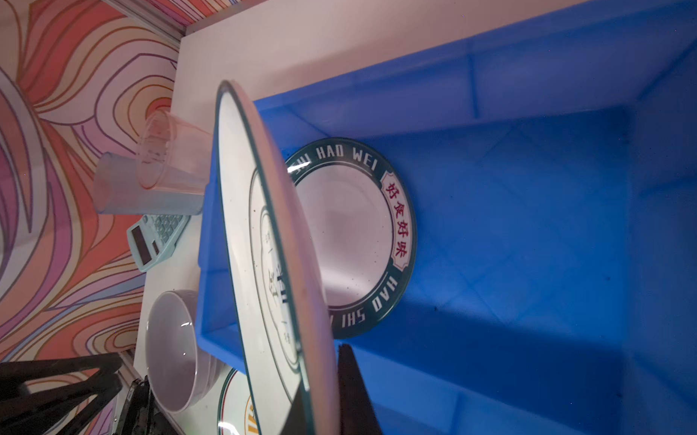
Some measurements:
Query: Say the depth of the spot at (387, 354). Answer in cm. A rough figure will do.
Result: Roughly 25 cm from the viewpoint.
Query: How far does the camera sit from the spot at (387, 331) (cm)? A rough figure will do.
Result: The camera is 25 cm from the spot at (387, 331).
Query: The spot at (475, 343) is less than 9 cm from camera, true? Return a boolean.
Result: False
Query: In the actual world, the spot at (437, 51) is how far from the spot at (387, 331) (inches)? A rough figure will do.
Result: Roughly 9 in in a straight line.
